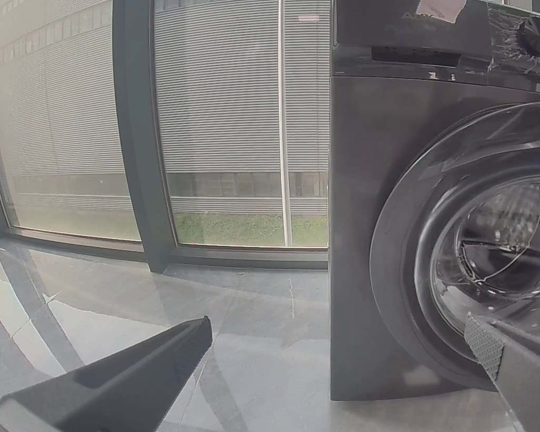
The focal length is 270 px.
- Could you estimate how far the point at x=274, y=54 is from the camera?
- Around 871 millimeters.
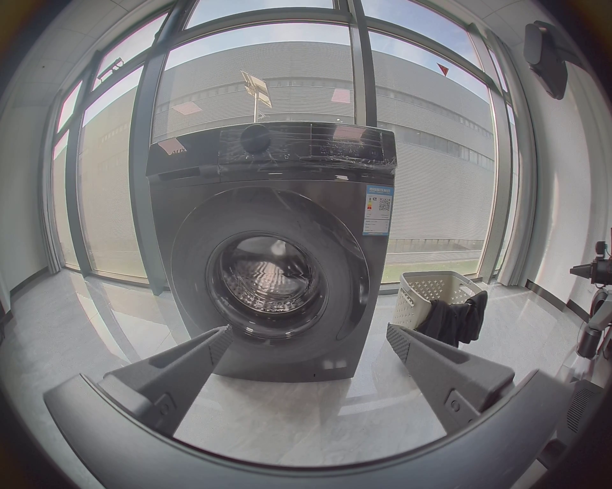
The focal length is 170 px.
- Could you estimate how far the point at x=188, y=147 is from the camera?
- Around 274 millimeters.
